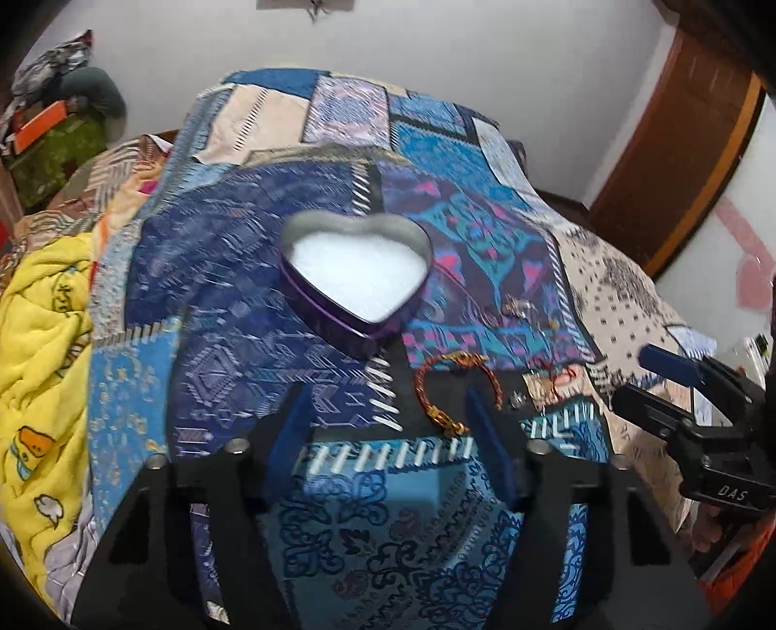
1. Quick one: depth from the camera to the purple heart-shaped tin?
About 15.5 cm.
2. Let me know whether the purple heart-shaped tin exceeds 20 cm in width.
No.
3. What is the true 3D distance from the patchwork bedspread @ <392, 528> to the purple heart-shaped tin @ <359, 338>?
About 9.8 cm.
